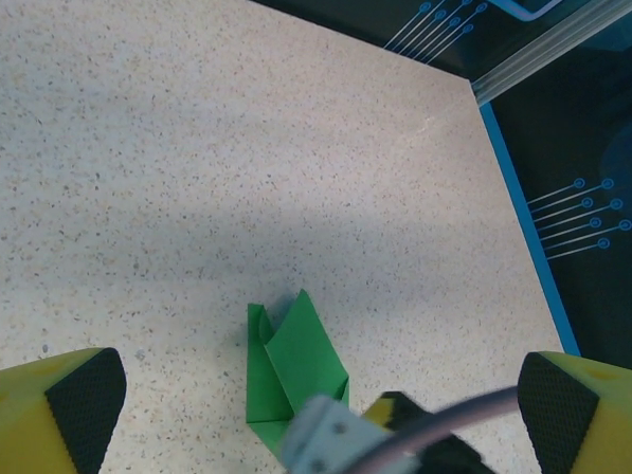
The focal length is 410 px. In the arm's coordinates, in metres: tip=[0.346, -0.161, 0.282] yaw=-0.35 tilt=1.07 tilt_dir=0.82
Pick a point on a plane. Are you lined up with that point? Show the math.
Plane: at (293, 363)
Spot straight below the gripper: (102, 405)
Offset right in the image ≈ 0.141 m
Offset up in the image ≈ 0.038 m
Image right, in the arm's axes = (cos(yaw), sin(yaw)) = (cos(-0.35), sin(-0.35)) = (0.939, -0.343)
Image up, in the arm's axes = (-sin(yaw), cos(yaw)) = (0.343, 0.939)
Move = offset right * image right + offset up * image up = 0.141 * (0.939, -0.343) + 0.038 * (0.343, 0.939) = (0.145, -0.013) m
New position = tip + move = (0.346, -0.161) + (0.145, -0.013) = (0.491, -0.174) m
Distance to move = sqrt(0.145^2 + (-0.013)^2) = 0.146 m
Lined up (within 0.02 m)? 0.146 >= 0.02, so no
